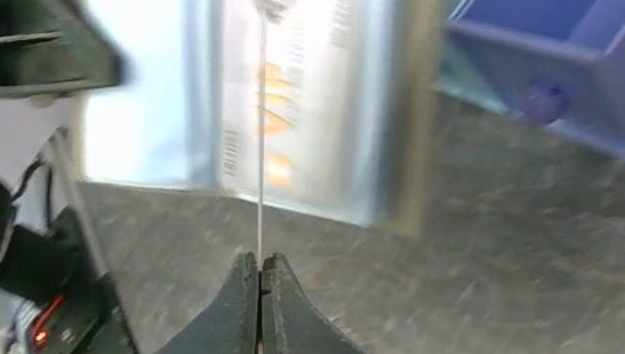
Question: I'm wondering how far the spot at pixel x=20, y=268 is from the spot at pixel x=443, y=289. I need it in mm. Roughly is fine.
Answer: 375 mm

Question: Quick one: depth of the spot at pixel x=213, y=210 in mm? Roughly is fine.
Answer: 454 mm

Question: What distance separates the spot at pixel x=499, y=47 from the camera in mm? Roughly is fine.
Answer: 255 mm

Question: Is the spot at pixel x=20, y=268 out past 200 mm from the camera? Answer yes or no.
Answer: yes

